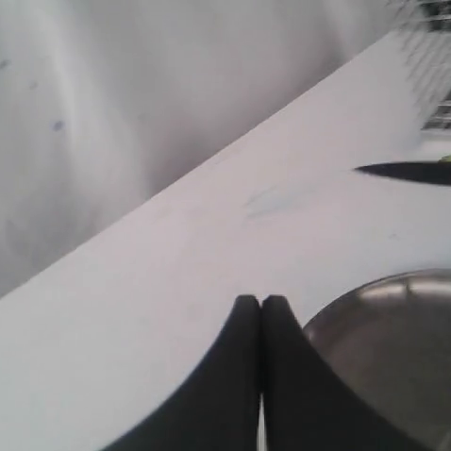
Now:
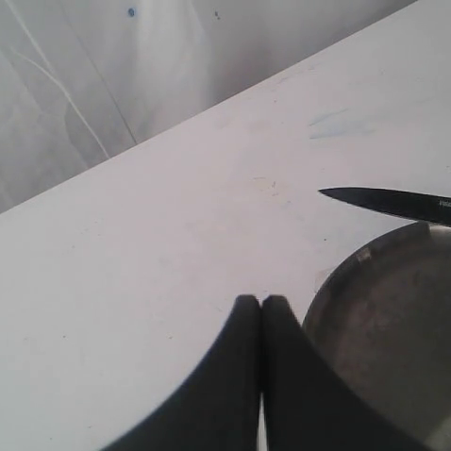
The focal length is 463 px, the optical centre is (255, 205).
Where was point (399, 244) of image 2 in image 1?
[346, 313]
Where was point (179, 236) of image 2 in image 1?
[136, 338]
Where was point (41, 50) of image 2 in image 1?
out of view
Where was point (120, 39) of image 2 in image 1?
[52, 150]
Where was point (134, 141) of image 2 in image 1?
[78, 245]
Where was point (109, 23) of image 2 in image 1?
[40, 138]
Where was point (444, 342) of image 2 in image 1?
[402, 404]
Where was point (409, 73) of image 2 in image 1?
[328, 145]
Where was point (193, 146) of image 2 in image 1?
[139, 241]
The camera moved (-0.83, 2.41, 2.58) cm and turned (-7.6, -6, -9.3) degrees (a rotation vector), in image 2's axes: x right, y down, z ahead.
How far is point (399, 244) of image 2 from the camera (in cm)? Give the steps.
In image 1: (346, 313)
Lens distortion: small
With the camera's turn undone = (346, 313) rotated by (7.6, 6, 9.3) degrees = (381, 269)
Disparity in y = 269 - 244 = 25 px
Pixels from centre = 269 - 205 = 64 px
Depth = (focal length * move down - pixels from centre * move ahead) / disparity = (463 * 2.41 - 64 * 2.58) / 25 = (1115.83 - 165.12) / 25 = 950.71 / 25 = 38.0 cm
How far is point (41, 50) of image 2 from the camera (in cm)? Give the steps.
In image 1: out of view, so can't triangulate
Depth ≈ 62.6 cm
